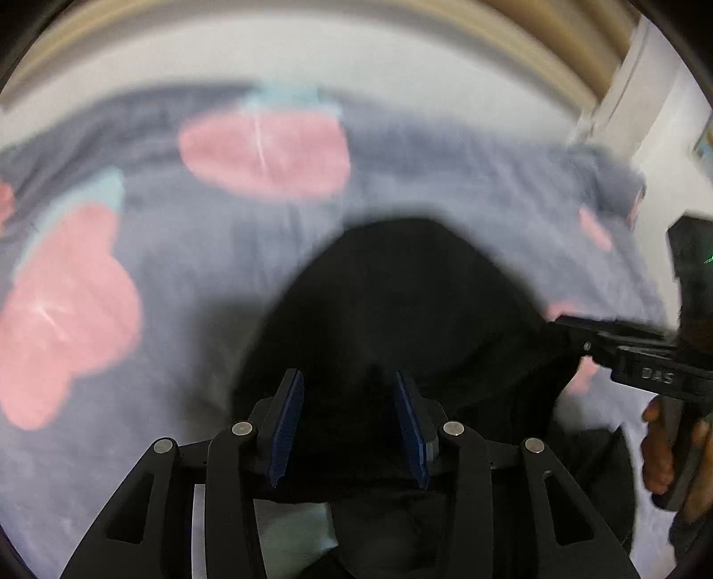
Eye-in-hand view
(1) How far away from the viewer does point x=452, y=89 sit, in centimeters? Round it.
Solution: roughly 38 centimeters
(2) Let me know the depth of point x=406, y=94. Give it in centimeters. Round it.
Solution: roughly 38 centimeters
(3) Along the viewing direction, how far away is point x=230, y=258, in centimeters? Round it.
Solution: roughly 20 centimeters
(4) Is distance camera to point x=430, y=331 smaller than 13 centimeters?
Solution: no
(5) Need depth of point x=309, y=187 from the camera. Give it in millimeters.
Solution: roughly 266 millimeters
